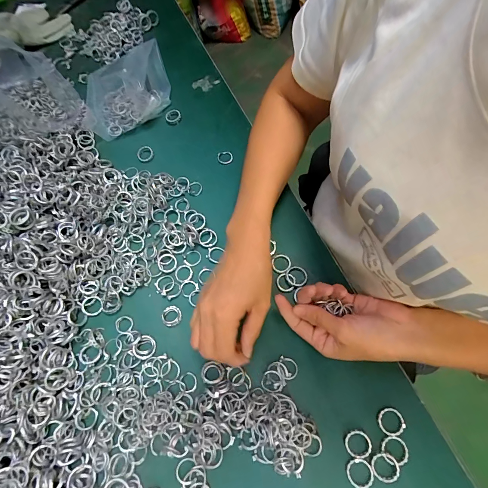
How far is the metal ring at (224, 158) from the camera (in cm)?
43.7
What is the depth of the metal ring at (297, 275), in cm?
35.8
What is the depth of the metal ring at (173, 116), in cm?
47.8
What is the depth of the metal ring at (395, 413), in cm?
29.5
